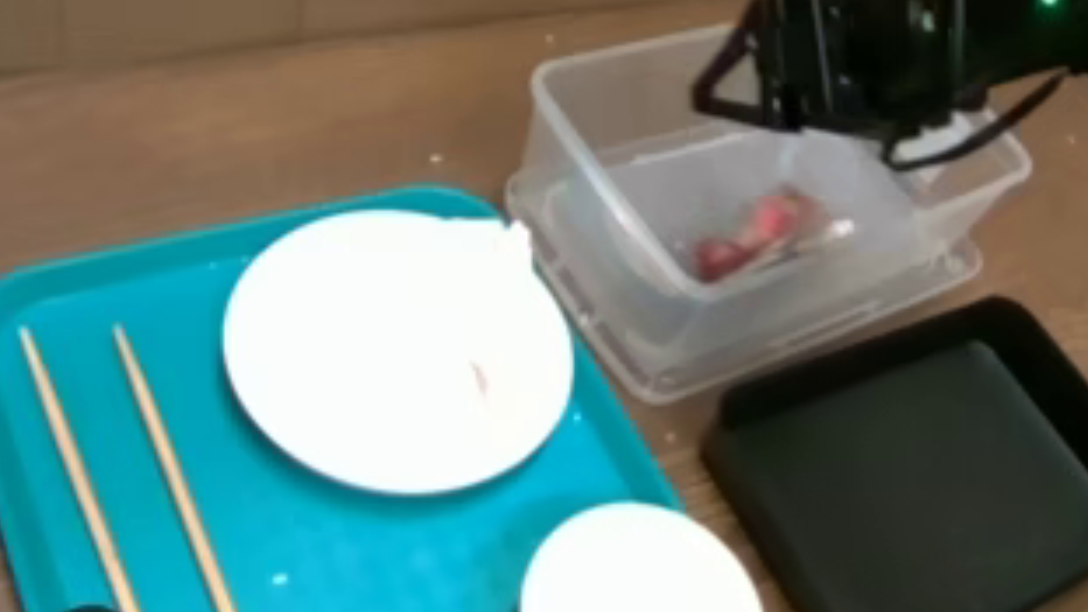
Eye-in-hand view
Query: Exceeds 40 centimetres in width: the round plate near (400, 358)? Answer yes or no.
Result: No
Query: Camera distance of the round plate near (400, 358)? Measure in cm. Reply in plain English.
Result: The round plate near (400, 358) is at a depth of 62.7 centimetres.
